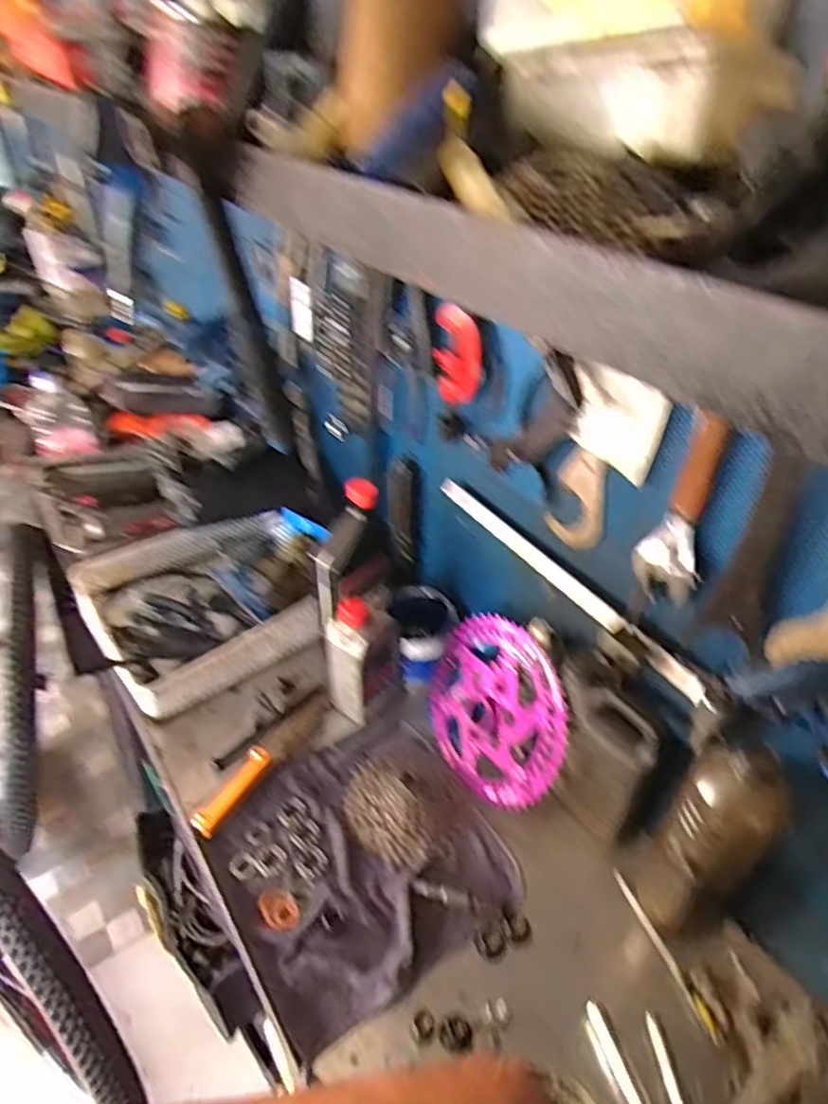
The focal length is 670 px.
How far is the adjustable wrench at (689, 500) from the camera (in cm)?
56.0
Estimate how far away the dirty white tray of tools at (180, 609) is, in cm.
96.8
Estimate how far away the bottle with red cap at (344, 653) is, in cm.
82.9
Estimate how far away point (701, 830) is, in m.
0.578
